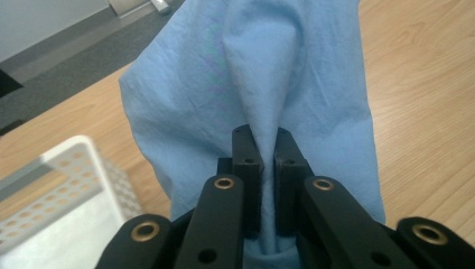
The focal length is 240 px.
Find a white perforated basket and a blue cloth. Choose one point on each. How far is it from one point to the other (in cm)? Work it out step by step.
White perforated basket: at (70, 176), depth ≈ 24.4 cm
Blue cloth: at (192, 80), depth ≈ 12.3 cm
Gap across the image ≈ 16.2 cm
Depth gap = 24.4 - 12.3 = 12.1 cm
Straight-line distance = sqrt(gap across the image^2 + depth gap^2) = sqrt(16.2^2 + 12.1^2) = 20.2 cm
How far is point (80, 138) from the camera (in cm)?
22.5
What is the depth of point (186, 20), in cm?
13.8
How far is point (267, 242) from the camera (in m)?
0.08
